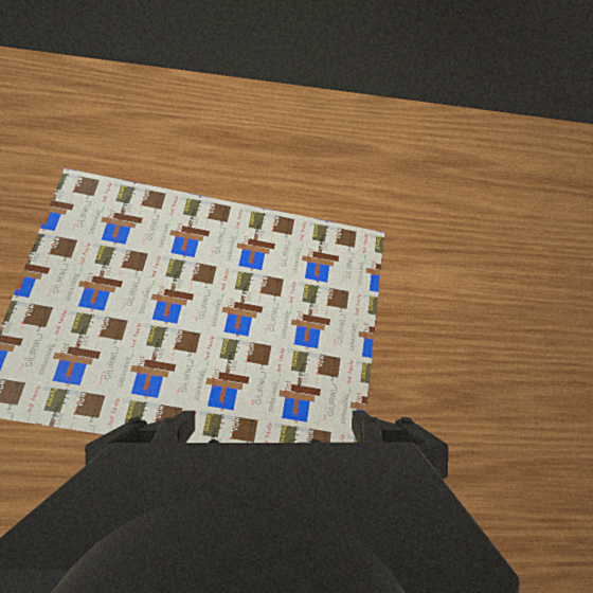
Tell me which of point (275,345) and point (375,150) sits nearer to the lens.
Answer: Point (275,345), I think.
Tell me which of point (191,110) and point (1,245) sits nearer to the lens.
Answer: Point (1,245), I think.
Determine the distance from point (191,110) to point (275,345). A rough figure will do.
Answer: The distance is about 24 centimetres.
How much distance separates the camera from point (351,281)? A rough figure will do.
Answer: Maybe 30 centimetres.
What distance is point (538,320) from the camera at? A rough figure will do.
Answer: I'd estimate 31 centimetres.
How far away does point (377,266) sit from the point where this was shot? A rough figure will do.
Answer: Maybe 30 centimetres.
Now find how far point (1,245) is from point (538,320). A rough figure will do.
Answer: Roughly 48 centimetres in a straight line.
